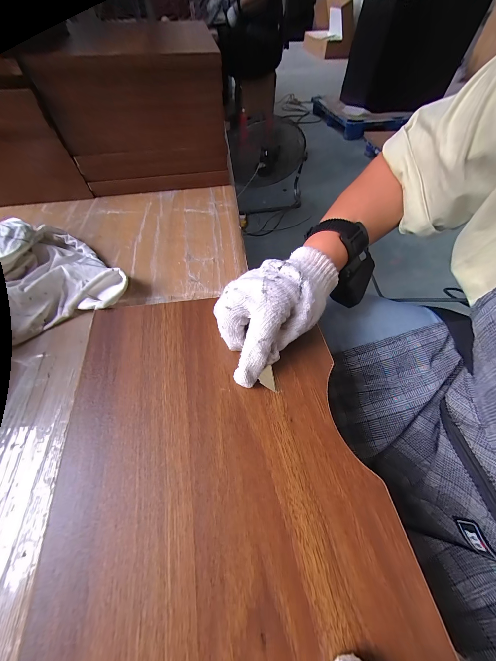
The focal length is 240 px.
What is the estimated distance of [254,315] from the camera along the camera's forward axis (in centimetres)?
19.8

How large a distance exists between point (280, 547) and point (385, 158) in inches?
14.87

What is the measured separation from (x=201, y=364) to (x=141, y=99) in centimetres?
38.3

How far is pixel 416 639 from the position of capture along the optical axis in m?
0.135

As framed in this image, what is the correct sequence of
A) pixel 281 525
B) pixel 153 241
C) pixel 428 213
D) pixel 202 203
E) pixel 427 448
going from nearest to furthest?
pixel 281 525 → pixel 428 213 → pixel 427 448 → pixel 153 241 → pixel 202 203

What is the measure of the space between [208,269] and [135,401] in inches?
7.35

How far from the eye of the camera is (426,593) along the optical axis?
0.144 metres

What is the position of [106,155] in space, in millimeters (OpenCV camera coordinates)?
(-226, -280, 375)

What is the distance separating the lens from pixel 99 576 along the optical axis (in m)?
0.142

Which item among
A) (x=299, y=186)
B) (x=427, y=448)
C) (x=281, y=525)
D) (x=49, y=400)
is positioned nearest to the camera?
(x=281, y=525)

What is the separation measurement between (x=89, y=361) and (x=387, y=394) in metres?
0.339

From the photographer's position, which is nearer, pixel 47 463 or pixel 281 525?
pixel 281 525

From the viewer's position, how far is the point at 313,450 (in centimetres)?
18.5

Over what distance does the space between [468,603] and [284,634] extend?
0.734 ft

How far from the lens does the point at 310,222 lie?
1954 millimetres

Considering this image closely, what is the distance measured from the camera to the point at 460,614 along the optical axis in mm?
216

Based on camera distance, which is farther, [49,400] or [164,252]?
[164,252]

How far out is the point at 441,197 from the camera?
8.72 inches

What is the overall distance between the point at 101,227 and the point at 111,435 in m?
0.322

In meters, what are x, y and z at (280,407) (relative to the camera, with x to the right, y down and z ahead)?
(0.028, 0.066, 0.203)

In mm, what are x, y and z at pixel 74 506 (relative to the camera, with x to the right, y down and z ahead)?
(-117, 119, 158)

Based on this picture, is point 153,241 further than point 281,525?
Yes

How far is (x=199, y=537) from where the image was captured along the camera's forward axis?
0.153 meters
